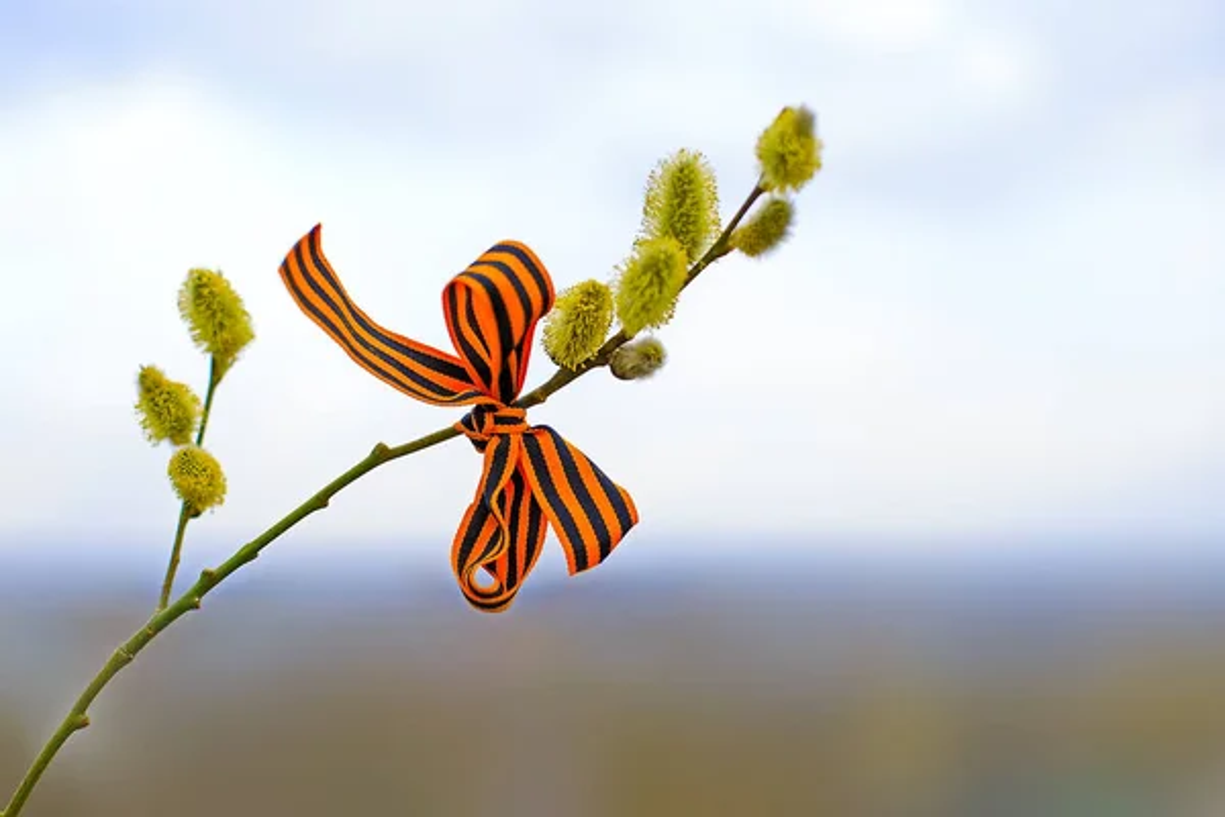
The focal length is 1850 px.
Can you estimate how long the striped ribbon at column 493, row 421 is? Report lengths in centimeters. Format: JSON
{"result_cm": 10.8}

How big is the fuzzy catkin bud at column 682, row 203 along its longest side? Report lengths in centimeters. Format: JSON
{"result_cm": 2.7}

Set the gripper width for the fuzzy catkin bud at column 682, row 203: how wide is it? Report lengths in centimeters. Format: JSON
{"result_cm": 1.8}

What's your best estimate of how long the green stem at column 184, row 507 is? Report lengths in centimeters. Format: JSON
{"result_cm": 6.4}

